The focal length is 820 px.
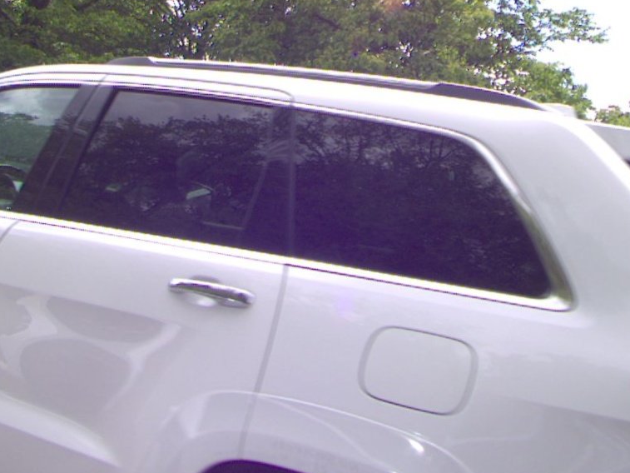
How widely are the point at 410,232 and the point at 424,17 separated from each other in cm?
721

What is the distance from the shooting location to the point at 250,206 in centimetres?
204

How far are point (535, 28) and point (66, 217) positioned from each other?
13.7 meters

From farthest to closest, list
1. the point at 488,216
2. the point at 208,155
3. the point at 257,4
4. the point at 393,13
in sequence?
the point at 257,4 > the point at 393,13 > the point at 208,155 > the point at 488,216

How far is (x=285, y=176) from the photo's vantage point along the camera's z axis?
1996 millimetres

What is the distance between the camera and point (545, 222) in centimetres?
161

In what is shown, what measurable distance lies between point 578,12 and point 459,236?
35.4 feet

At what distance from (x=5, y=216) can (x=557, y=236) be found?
5.09 ft

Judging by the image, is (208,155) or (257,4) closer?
(208,155)

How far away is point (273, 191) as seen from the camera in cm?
201

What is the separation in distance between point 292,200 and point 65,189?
30.7 inches

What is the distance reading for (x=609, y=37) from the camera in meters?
12.1

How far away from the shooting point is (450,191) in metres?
1.86

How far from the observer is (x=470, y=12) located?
893cm

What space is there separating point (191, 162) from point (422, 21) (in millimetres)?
5459

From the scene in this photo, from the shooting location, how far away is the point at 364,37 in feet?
27.8

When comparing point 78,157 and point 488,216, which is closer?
point 488,216

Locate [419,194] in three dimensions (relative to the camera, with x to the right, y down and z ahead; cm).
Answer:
(25, -10, 197)

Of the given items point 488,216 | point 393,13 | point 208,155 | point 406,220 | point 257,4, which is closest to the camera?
point 488,216

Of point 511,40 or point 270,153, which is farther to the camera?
point 511,40

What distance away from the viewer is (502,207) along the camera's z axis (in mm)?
1903

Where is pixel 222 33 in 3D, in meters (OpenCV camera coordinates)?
(-1.08, -2.30, 9.55)

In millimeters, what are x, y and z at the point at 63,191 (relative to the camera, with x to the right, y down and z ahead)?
(-706, -123, 2326)
